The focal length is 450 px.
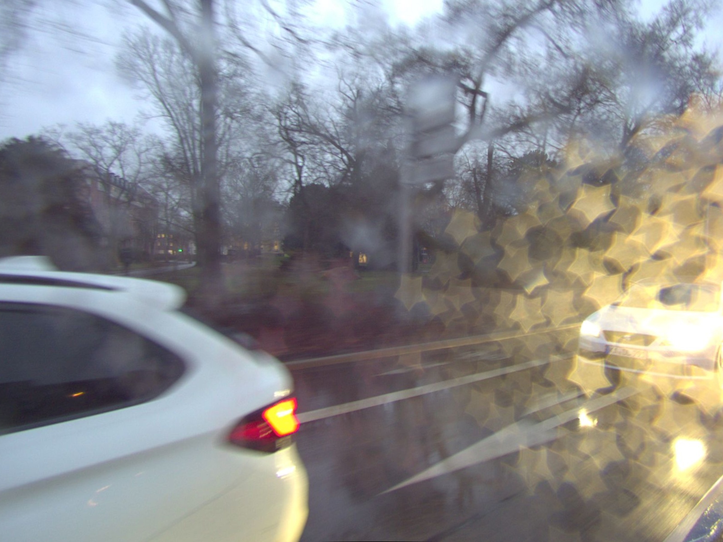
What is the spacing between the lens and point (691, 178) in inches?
900

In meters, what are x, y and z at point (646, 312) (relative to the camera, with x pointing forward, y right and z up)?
(6.13, 4.00, -0.56)

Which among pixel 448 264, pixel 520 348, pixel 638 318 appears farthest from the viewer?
pixel 448 264

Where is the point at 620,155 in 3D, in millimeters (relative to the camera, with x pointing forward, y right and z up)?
(24136, 14321, 6130)

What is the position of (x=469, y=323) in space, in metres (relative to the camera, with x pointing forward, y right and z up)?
(9.89, 2.41, -1.13)

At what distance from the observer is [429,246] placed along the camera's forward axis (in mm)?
18018

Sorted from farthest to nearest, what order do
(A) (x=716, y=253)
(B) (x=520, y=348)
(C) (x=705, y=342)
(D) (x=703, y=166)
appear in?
(A) (x=716, y=253) > (D) (x=703, y=166) > (B) (x=520, y=348) > (C) (x=705, y=342)

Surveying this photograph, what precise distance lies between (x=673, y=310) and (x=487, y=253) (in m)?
7.65

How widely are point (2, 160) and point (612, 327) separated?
43.6m

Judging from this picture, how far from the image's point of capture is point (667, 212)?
2396 cm

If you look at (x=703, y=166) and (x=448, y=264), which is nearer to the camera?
(x=448, y=264)

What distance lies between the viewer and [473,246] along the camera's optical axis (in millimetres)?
14112

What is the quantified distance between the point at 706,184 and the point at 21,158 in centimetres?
4531

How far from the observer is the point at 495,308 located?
12.4m

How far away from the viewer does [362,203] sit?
31941 millimetres

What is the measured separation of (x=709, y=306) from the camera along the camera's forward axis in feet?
19.2

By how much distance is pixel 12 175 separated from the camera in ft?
113

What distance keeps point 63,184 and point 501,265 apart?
36.8 m

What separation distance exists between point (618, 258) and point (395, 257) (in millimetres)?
34127

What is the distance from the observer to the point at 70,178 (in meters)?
42.1

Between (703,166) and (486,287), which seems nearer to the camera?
(486,287)

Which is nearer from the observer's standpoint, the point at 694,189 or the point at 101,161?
the point at 694,189

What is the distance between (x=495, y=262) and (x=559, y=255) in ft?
20.1
